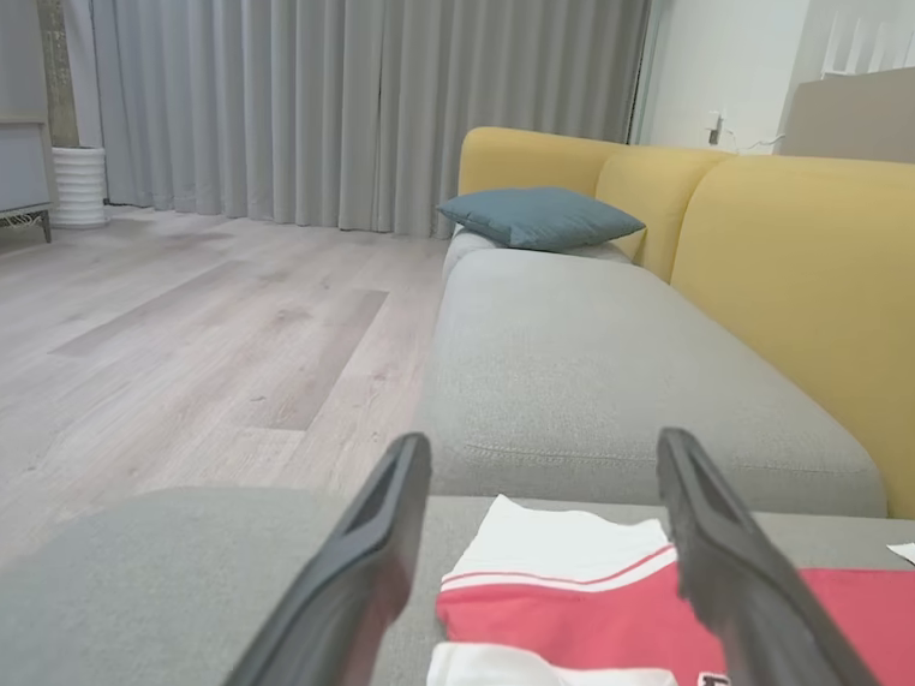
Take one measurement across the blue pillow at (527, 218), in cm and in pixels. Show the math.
Physical size ≈ 57.3 cm
Edges: (450, 218), (637, 218)
Size in the image = 637 - 450 = 187 px
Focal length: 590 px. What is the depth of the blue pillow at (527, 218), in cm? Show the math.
Distance = focal length * physical size / size in the image = 590 * 57.3 / 187 = 180.8 cm
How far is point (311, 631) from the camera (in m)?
0.067
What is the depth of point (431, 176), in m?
3.531
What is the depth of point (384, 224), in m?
3.616
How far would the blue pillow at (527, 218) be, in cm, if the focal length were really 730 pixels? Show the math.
Distance = focal length * physical size / size in the image = 730 * 57.3 / 187 = 223.7 cm
